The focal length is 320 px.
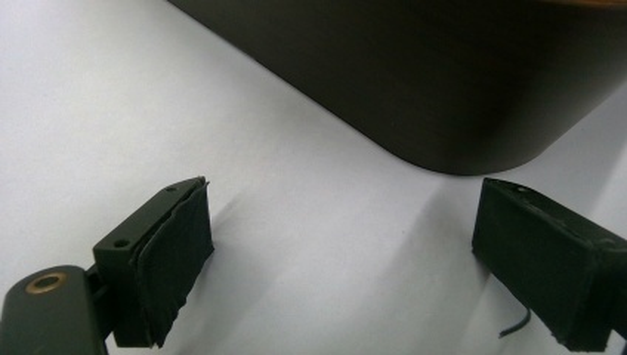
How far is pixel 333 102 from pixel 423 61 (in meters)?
0.044

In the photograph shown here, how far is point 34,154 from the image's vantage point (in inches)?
4.61

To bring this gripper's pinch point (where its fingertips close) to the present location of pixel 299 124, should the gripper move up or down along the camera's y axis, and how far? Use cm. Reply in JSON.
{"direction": "up", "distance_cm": 2.8}

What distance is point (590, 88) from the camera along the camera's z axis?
0.073 metres

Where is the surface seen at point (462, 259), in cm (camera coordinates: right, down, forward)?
(4.2, 2.3, 9.0)

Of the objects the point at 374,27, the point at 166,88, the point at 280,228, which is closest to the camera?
the point at 374,27

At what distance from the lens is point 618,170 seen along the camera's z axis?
0.112 metres

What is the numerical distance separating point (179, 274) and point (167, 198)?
0.058 ft

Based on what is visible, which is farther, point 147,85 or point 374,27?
point 147,85

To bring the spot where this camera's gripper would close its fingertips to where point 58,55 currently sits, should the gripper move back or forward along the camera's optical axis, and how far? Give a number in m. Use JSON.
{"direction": "forward", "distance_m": 0.027}

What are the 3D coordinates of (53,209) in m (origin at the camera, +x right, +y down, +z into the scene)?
(-0.088, 0.011, 0.107)

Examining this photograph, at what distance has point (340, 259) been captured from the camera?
9.9 centimetres

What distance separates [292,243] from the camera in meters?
0.101

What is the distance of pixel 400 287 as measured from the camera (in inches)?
3.74

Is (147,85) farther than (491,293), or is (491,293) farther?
(147,85)

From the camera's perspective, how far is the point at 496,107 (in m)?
0.079

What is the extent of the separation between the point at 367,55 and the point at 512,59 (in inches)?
1.45

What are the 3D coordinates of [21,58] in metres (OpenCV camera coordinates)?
(-0.128, -0.052, 0.140)

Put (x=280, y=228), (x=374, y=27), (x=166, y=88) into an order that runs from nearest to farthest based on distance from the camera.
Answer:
(x=374, y=27) < (x=280, y=228) < (x=166, y=88)

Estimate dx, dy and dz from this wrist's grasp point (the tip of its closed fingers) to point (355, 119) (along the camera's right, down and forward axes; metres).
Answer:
(0.005, -0.028, 0.001)

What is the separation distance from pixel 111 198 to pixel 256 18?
81 millimetres

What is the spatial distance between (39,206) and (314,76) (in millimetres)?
104

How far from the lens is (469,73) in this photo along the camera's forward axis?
7.3cm

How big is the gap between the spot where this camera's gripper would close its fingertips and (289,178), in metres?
0.020

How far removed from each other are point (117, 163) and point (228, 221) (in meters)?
0.048

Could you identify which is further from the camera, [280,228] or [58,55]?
[58,55]

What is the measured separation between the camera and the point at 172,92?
0.131m
